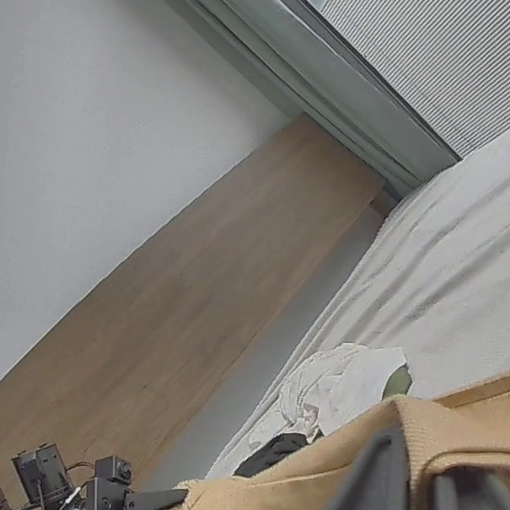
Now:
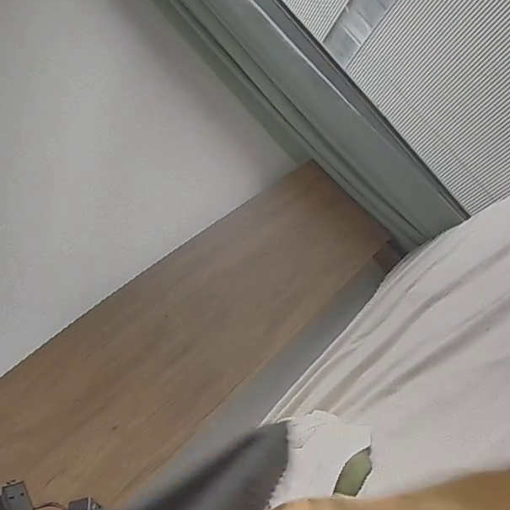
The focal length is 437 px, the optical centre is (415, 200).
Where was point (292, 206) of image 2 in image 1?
[289, 159]
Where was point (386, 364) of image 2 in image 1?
[404, 295]
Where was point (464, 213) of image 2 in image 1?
[456, 154]
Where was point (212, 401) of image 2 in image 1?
[233, 351]
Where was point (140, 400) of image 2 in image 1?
[165, 358]
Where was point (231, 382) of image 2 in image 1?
[250, 331]
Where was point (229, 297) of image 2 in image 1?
[239, 251]
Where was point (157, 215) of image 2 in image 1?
[159, 179]
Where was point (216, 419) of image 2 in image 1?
[239, 368]
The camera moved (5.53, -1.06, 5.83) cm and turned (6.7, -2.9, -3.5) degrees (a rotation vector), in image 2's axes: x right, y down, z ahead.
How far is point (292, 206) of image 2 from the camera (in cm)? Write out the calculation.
Same point in image 1: (289, 159)
Lens distortion: small
With the camera's turn undone = (289, 159) rotated by (-6.7, 2.9, 3.5) degrees = (314, 204)
Shift in x = 314 - 292 = 22 px
Pixels from centre = 314 - 415 = -101 px
Depth = (focal length * move right - pixels from centre * move ahead) / shift = (437 * 5.53 - (-101) * 5.83) / 22 = (2416.61 - (-588.83)) / 22 = 3005.44 / 22 = 136.6 cm
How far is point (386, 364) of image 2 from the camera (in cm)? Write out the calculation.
Same point in image 1: (404, 295)
Lens distortion: too large to triangulate
Estimated depth: about 71.5 cm
